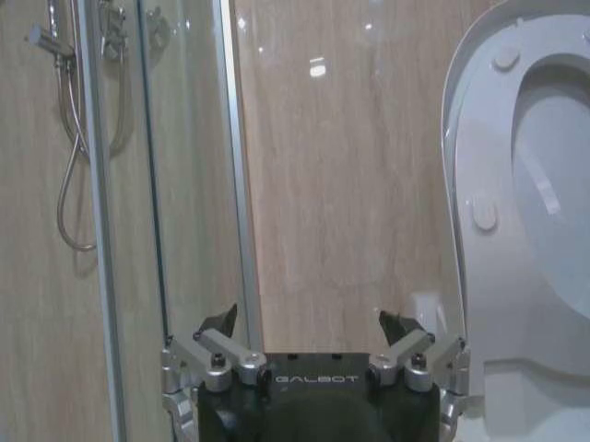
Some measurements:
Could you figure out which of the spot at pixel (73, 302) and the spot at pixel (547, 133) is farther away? the spot at pixel (73, 302)
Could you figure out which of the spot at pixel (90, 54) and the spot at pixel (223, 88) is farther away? the spot at pixel (223, 88)
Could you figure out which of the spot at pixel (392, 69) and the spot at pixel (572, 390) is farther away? the spot at pixel (392, 69)
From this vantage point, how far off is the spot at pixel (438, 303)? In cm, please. 59.8 cm
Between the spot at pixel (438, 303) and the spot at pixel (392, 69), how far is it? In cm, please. 45.4 cm
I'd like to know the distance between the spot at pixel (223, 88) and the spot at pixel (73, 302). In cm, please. 64.7 cm
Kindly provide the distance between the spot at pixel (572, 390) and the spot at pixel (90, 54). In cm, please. 67.3 cm
